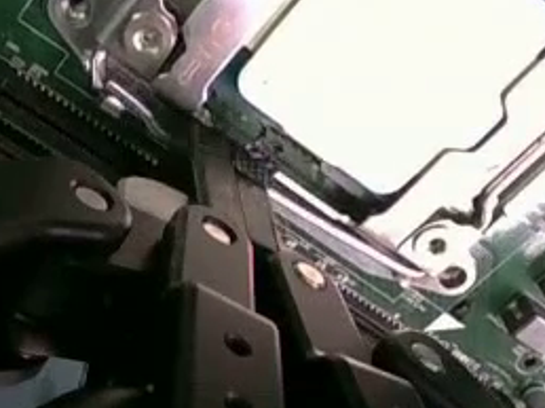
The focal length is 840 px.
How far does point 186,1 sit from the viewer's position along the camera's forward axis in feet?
0.461

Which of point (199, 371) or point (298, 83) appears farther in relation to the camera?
point (298, 83)

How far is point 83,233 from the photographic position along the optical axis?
0.338 ft

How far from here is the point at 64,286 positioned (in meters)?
0.104

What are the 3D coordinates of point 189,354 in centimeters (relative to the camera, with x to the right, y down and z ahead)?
(-0.9, 1.6, 8.6)

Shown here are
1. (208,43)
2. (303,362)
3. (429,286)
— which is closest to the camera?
(303,362)

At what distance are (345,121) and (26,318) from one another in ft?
0.232

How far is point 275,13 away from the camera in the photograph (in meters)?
0.141

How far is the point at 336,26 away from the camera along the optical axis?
0.142 metres

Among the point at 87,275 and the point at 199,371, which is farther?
the point at 87,275

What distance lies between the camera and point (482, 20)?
0.144 metres

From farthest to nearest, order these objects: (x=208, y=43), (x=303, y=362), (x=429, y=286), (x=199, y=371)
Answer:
1. (x=429, y=286)
2. (x=208, y=43)
3. (x=303, y=362)
4. (x=199, y=371)

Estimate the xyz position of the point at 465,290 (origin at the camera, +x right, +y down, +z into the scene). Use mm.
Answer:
(40, 18, 183)

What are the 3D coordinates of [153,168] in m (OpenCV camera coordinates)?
(-0.023, -0.007, 0.160)

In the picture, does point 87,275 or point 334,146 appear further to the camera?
point 334,146

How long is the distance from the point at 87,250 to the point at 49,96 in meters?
0.056

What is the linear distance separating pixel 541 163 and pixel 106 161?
0.081 metres

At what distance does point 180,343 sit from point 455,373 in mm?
49

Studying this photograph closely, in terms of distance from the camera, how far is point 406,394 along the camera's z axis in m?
0.102

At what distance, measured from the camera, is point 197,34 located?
0.460ft

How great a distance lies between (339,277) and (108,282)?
0.079 metres

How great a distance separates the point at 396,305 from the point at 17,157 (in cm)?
8.5

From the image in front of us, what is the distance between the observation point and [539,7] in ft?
0.475
